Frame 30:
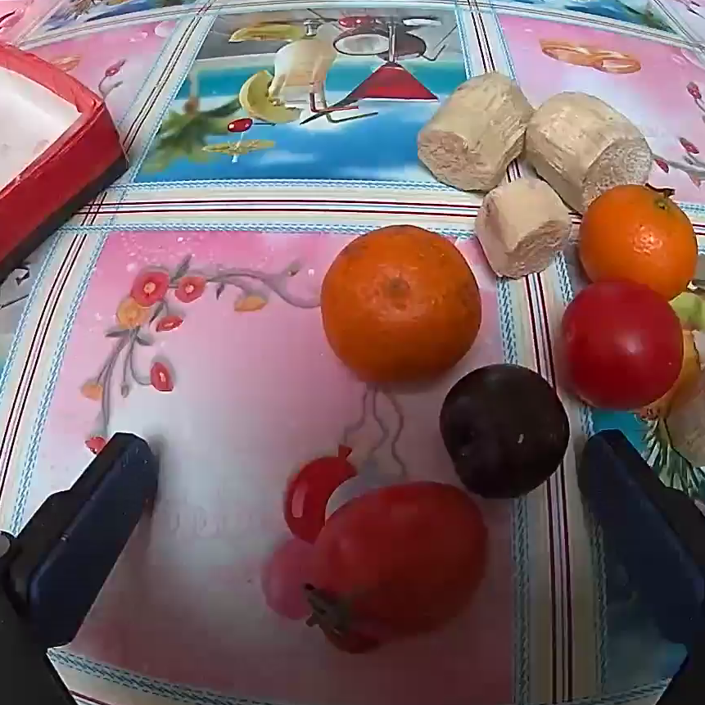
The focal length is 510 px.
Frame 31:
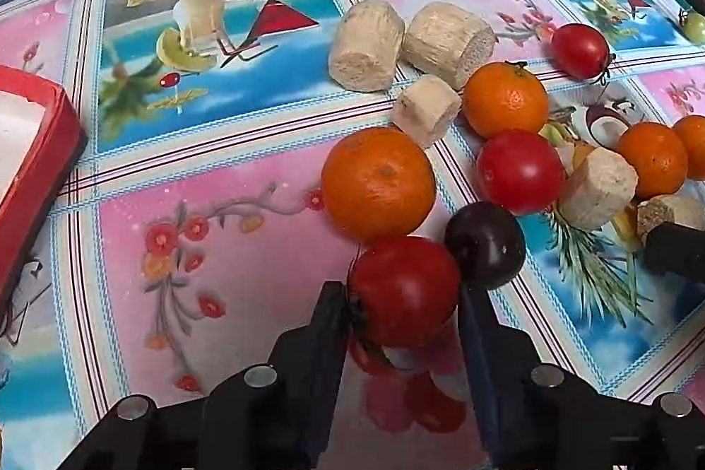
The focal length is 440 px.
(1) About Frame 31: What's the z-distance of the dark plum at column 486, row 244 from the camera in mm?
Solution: 127
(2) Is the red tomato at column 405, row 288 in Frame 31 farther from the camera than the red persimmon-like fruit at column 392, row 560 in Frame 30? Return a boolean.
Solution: True
